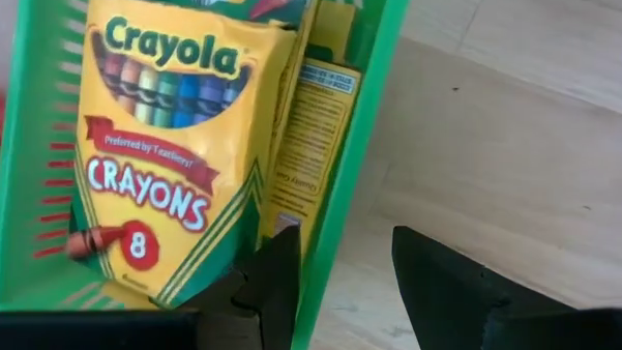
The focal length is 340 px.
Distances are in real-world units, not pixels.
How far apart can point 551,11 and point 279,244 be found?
0.118 metres

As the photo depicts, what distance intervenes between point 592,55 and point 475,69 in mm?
36

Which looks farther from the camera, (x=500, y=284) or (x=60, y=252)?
(x=60, y=252)

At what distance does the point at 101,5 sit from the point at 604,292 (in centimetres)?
19.3

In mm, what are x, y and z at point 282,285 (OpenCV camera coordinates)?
(-6, 25, 75)

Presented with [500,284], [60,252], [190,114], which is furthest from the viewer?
[60,252]

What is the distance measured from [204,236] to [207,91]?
4.4cm

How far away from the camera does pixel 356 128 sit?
0.089m

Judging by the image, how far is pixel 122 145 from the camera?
0.108m

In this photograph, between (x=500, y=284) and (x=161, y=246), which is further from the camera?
(x=161, y=246)

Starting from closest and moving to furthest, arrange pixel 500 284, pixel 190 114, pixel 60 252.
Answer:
pixel 500 284 < pixel 190 114 < pixel 60 252

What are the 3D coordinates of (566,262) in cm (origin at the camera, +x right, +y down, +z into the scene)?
(9.1, 3.1, 11.6)

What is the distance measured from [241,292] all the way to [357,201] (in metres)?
0.081

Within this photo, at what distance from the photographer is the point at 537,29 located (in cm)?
11.3

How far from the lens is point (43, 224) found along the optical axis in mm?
118

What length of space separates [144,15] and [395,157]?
0.320 feet

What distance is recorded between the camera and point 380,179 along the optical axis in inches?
5.25

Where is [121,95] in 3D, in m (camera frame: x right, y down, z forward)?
(-0.060, -0.025, 0.106)

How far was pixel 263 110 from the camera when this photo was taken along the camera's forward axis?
9.7cm

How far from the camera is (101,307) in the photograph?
0.117 meters

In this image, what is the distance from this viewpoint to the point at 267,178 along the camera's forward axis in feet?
0.354

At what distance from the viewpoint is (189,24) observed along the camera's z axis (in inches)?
3.79

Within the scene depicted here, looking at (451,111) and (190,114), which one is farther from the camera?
(451,111)
